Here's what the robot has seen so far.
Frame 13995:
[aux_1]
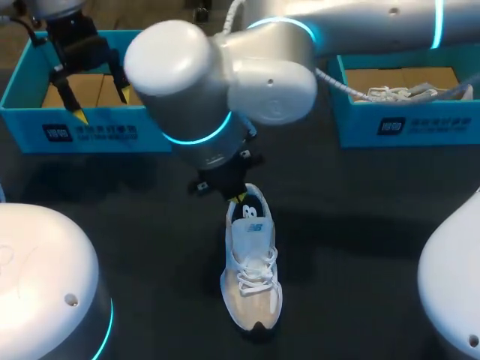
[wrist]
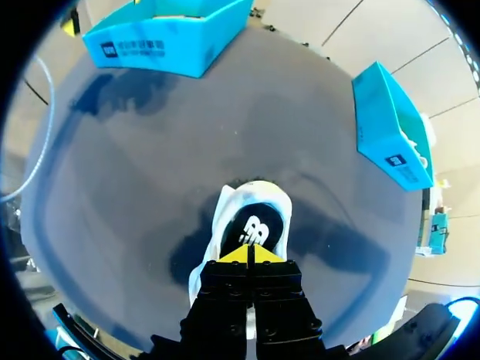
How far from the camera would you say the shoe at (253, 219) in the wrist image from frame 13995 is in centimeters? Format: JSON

{"result_cm": 17.5}

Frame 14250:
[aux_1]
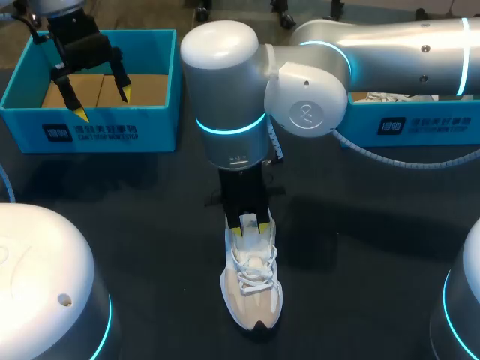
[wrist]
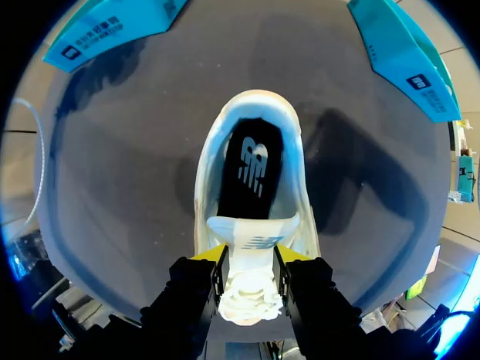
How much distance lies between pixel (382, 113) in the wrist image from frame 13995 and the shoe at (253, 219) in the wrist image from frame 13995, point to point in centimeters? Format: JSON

{"result_cm": 38.8}

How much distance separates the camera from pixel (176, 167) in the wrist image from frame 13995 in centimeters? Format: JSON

{"result_cm": 25.0}

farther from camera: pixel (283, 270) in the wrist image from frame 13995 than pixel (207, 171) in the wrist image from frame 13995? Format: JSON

{"result": false}

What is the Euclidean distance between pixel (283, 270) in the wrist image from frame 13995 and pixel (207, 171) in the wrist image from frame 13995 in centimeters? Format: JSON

{"result_cm": 20.8}

